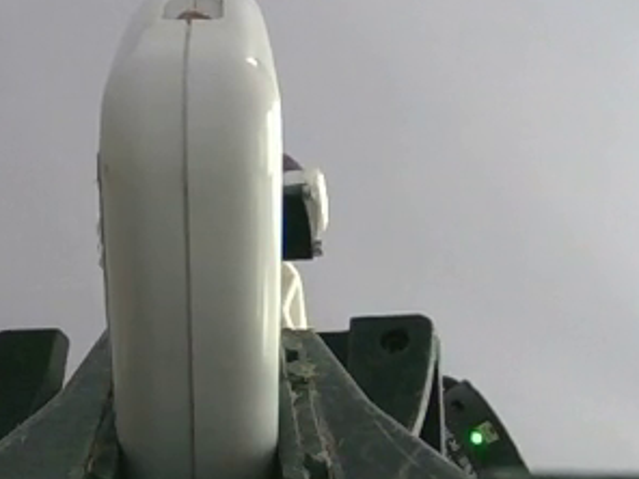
(1) In the actual world, the spot at pixel (618, 281) is how far from the spot at pixel (400, 227) in mm? Digits only.
Solution: 222
(2) In the actual world, the spot at pixel (508, 259) is how far from the spot at pixel (9, 31) in mm? Digits only.
Solution: 488
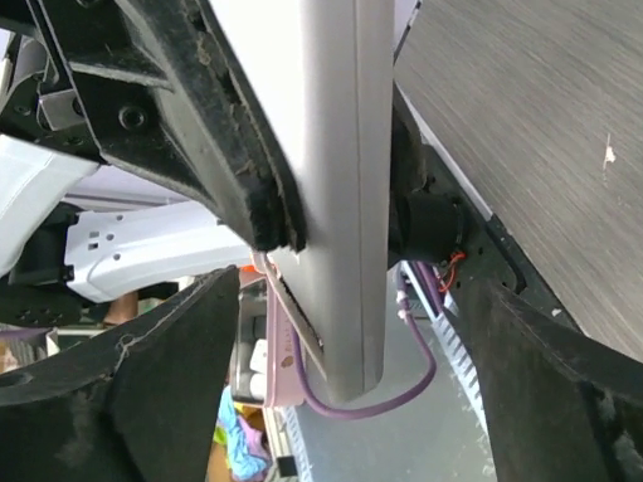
(3) In the actual world, the spot at pixel (575, 251) is how far from the spot at pixel (408, 63) in mm? Digits only.
Solution: 317
(4) In the actual world, the spot at pixel (588, 227) is how far from the spot at pixel (449, 183) in mm? Digits only.
Solution: 158
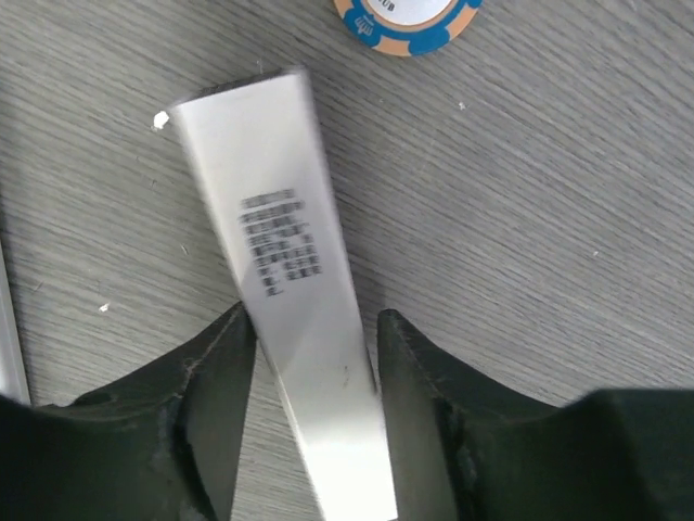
(5) In the actual world, the spot at pixel (576, 112) is how far from the spot at pixel (182, 394) in mm? Digits only.
Solution: 129
(6) In the actual world, the spot at pixel (677, 424) is how far from the spot at pixel (316, 444) in mm? Digits only.
Solution: 122
